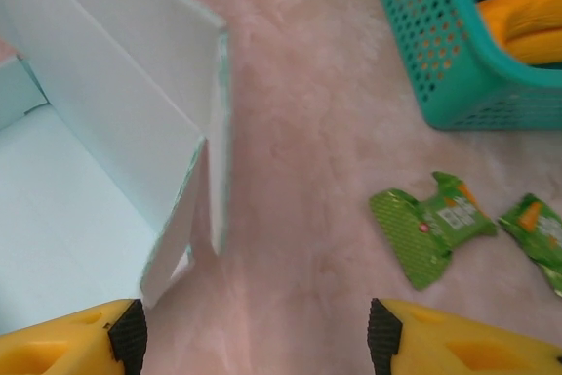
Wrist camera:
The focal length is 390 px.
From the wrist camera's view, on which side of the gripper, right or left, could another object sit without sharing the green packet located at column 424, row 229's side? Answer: Left.
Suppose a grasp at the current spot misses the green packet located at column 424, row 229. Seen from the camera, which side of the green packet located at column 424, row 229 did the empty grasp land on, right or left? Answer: Left.
